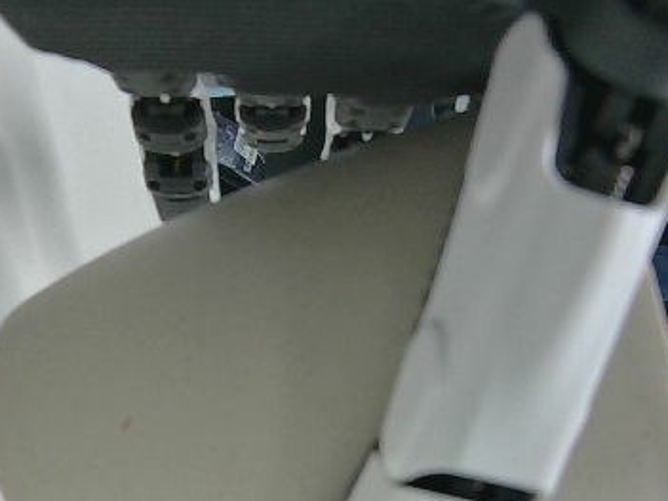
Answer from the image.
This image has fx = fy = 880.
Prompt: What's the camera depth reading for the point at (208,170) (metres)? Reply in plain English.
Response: About 0.187 metres from the camera.

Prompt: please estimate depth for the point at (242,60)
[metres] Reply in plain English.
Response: The depth is 0.094 metres.

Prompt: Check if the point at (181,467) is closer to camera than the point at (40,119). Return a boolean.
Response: true

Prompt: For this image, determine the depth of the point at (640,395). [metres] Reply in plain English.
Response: 0.107 metres or so.

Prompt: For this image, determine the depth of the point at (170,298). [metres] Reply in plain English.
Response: It's roughly 0.119 metres from the lens.

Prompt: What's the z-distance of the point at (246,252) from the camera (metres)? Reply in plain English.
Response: Approximately 0.118 metres.

